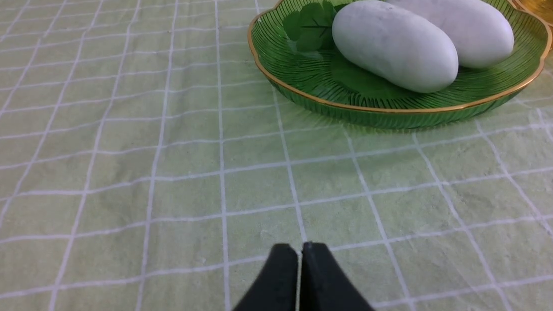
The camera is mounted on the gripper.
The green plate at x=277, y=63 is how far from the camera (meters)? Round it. 0.41 m
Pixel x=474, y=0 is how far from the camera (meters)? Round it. 0.38 m
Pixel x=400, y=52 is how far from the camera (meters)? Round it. 0.35 m
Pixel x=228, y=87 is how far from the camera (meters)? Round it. 0.40 m
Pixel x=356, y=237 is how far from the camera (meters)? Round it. 0.27 m
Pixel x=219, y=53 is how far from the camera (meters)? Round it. 0.45 m
